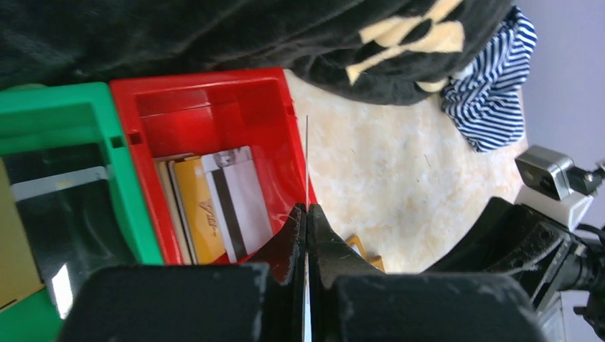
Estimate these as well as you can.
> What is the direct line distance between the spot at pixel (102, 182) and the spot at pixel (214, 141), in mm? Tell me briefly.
The distance of the spot at pixel (102, 182) from the spot at pixel (214, 141) is about 94mm.
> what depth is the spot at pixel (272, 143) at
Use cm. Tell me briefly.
The distance between the lens and the spot at pixel (272, 143) is 26.6cm.
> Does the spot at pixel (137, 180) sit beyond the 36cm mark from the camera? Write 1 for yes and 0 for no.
0
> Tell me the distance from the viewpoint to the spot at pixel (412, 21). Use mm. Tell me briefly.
The depth of the spot at pixel (412, 21) is 265mm.
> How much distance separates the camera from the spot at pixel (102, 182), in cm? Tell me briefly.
The camera is separated from the spot at pixel (102, 182) by 22.9cm.
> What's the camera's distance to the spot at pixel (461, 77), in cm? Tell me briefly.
In this image, the depth of the spot at pixel (461, 77) is roughly 42.9cm.
